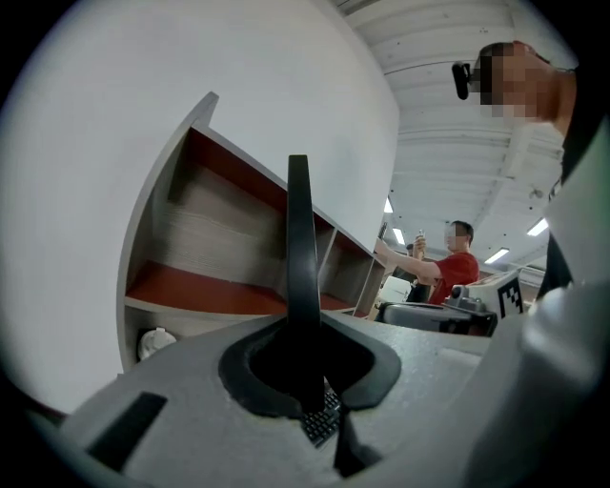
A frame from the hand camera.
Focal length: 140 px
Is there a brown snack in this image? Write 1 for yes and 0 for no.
0
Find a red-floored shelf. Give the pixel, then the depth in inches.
column 213, row 285, 9.6 inches
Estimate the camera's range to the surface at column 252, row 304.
Approximately 9.6 inches
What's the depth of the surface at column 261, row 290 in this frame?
Approximately 13.1 inches
